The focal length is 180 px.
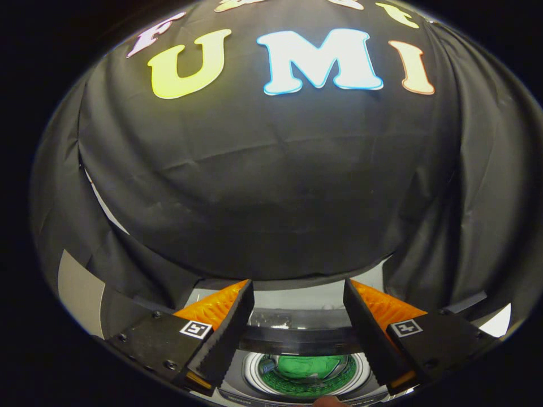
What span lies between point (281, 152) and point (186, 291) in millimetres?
1119

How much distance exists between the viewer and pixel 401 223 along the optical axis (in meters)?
0.735

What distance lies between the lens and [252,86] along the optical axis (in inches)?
16.72

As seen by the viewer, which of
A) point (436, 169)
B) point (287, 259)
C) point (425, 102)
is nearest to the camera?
point (425, 102)

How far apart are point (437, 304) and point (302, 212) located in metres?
0.811

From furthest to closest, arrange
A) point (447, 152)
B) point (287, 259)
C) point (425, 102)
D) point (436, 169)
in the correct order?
point (287, 259), point (436, 169), point (447, 152), point (425, 102)

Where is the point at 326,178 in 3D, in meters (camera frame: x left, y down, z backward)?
(-0.178, -0.094, -0.579)

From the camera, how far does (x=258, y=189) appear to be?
0.621 metres

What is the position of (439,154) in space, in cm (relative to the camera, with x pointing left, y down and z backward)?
(-65.0, -23.6, -45.9)

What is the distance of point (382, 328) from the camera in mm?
59

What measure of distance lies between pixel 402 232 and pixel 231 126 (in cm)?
96.9

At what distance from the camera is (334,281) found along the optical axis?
3.004ft

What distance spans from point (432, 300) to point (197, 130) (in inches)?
48.91

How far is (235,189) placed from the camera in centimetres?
62.6

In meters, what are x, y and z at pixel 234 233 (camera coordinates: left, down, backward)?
(0.159, 0.144, -0.750)

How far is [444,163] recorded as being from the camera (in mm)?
459

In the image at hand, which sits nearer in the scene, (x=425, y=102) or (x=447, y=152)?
(x=425, y=102)

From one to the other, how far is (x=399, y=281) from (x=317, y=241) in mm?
579

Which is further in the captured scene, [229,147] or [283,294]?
[283,294]

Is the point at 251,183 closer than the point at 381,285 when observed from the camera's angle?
Yes

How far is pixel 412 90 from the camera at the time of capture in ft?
1.115

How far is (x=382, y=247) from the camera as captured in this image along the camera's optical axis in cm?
84.2

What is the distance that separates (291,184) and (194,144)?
0.366m
